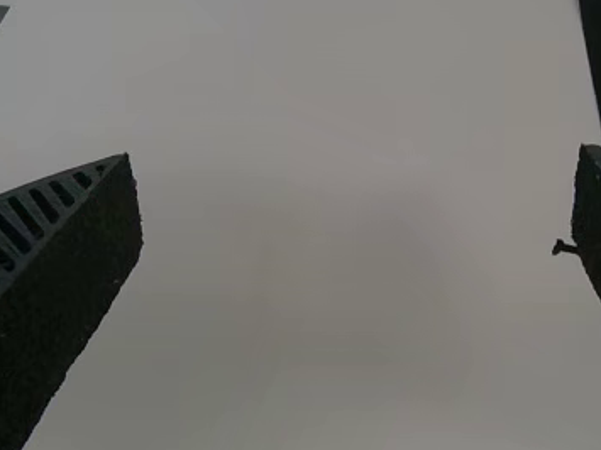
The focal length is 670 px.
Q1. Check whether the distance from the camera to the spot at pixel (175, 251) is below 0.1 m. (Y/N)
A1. N.

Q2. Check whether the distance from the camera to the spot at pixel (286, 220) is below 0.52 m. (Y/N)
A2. Y.

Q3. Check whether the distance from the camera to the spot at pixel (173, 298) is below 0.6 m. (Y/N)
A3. Y.

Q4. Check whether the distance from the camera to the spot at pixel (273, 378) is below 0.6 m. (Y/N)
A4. Y.

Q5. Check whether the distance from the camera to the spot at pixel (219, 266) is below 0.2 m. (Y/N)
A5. N.

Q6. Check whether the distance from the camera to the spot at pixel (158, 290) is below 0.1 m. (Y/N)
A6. N.

